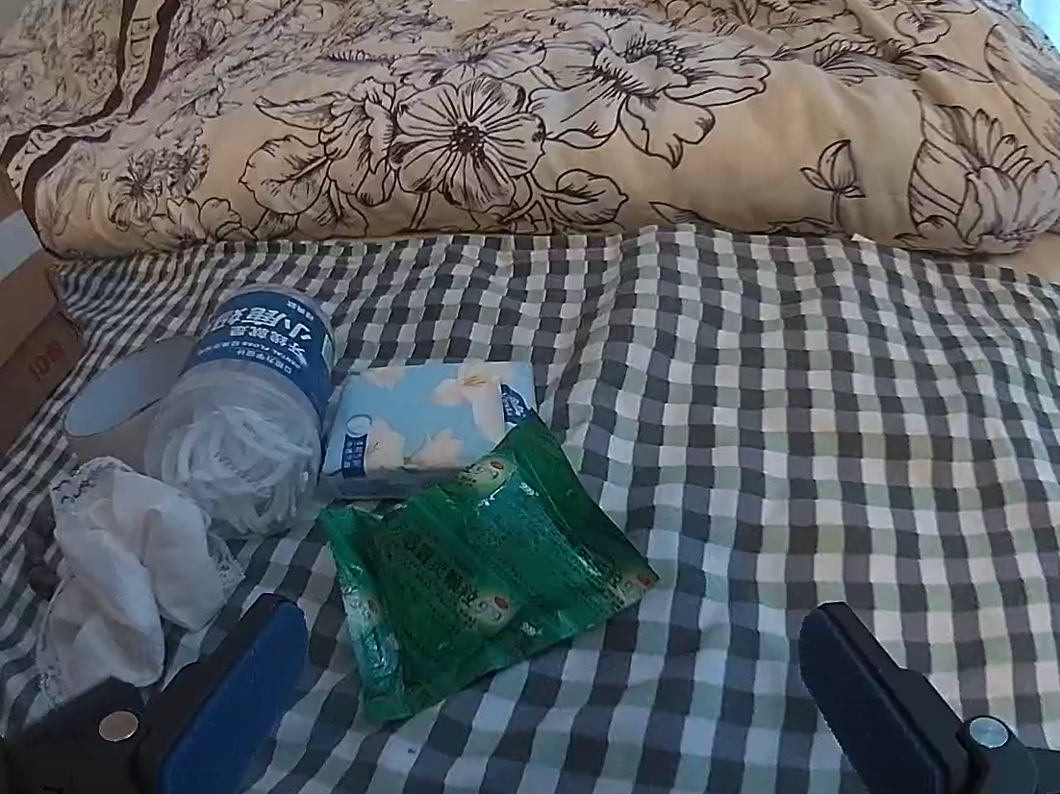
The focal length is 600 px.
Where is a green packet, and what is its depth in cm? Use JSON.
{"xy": [499, 563], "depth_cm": 16.5}
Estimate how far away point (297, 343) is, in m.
0.203
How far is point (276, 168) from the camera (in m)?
0.315
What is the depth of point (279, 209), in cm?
32.6
